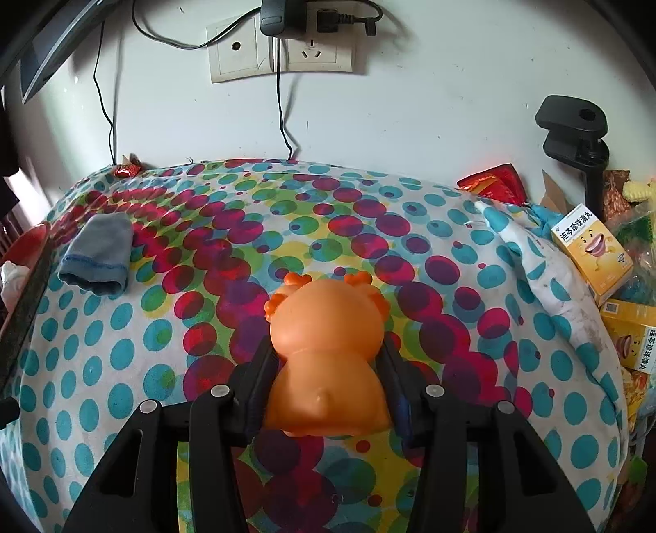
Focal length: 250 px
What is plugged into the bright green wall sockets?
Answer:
The wall sockets are white, not green, and black plugs are in them.
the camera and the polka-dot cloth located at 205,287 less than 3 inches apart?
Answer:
No.
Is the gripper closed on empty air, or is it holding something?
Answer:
Holding an orange rubbery toy
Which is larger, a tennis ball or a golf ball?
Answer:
A tennis ball
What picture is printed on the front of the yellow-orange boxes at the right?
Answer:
A smiling cartoon face
